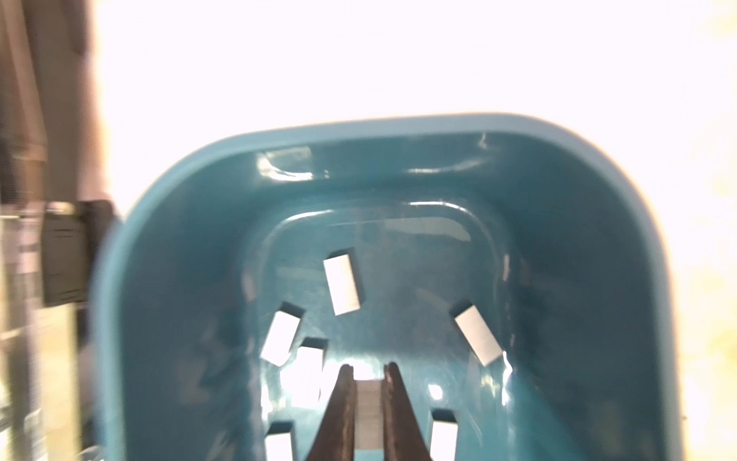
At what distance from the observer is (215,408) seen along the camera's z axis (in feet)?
0.374

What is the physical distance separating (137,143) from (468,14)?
0.192m

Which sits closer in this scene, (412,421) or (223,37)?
(412,421)

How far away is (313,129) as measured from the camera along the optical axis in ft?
0.242

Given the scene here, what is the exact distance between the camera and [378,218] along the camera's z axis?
13.4 centimetres

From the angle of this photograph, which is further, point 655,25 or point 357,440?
point 655,25

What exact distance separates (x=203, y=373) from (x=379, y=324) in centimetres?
8.0

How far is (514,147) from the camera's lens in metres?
0.078

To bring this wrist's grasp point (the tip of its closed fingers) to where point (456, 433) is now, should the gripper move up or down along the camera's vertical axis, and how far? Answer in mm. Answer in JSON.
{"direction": "down", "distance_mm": 47}

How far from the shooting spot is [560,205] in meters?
0.092

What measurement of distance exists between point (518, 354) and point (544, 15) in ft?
0.554

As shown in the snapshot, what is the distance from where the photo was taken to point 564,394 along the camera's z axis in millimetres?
111

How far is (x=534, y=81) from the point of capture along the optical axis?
0.138 m

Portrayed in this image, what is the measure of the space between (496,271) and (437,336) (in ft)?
0.144

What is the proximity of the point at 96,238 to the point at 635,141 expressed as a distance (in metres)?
0.285

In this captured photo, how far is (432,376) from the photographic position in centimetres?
13.5

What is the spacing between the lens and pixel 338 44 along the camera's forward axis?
139 mm

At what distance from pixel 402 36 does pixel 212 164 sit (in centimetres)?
12.1

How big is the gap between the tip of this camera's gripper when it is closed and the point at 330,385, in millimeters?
50

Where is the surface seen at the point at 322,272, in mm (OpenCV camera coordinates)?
(-23, 21, 134)

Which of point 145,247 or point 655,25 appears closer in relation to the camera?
point 145,247

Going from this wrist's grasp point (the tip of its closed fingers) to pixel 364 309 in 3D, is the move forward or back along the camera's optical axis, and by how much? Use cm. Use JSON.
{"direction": "forward", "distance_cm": 4.0}

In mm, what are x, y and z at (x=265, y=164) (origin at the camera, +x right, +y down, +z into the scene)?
(-34, -21, 86)

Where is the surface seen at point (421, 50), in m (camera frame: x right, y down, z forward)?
(0.030, -0.091, 0.139)

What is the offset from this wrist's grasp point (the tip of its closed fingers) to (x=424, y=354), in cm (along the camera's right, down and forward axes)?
(3.1, 1.0, 4.1)
